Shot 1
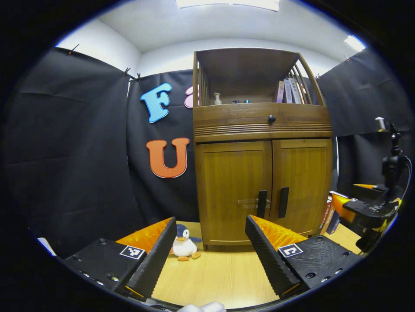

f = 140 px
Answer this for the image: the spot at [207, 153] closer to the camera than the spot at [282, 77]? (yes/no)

yes

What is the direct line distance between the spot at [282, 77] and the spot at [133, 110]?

~1.10 m

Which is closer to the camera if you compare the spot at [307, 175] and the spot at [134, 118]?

the spot at [307, 175]

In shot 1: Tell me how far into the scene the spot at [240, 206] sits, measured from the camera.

~0.48 m

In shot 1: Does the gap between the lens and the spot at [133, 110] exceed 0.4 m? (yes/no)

yes

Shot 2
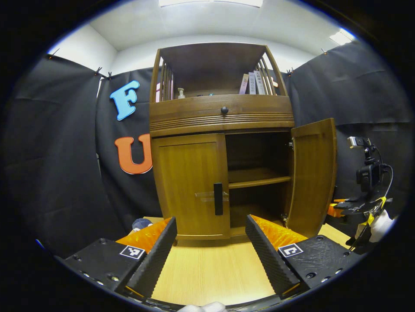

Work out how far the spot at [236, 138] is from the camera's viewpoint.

~0.83 m

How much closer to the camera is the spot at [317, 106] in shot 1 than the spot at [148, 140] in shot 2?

0.50 m

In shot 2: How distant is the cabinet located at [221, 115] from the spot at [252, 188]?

~0.62 m

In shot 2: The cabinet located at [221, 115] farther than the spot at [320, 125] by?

~0.16 m

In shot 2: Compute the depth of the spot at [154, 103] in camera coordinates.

~0.47 m

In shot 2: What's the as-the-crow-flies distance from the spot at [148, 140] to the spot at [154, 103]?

~0.48 m

